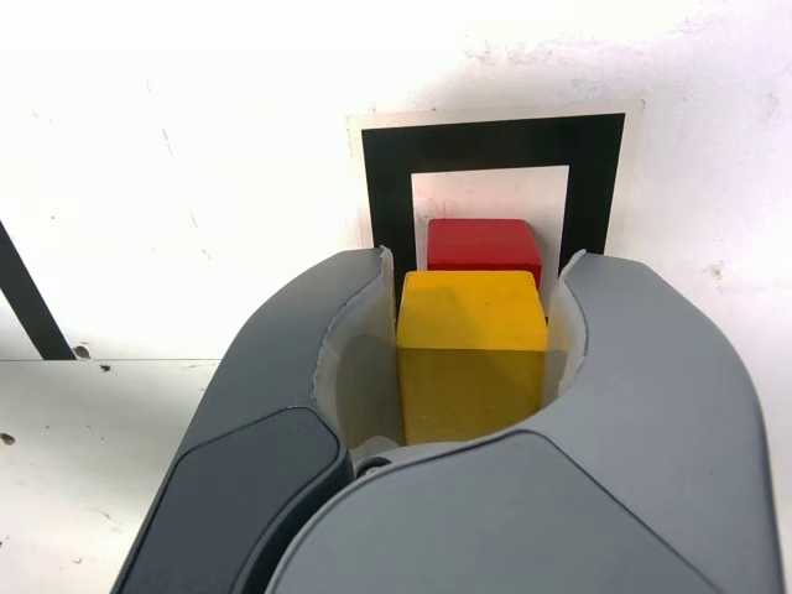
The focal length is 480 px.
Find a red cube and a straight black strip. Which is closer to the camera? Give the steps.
Red cube: at (483, 243), depth ≈ 17.7 cm
Straight black strip: at (27, 298), depth ≈ 24.0 cm
Depths: 17.7 < 24.0
Answer: red cube
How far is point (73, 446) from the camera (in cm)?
29.8
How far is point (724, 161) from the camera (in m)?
0.181
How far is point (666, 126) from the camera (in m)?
0.177
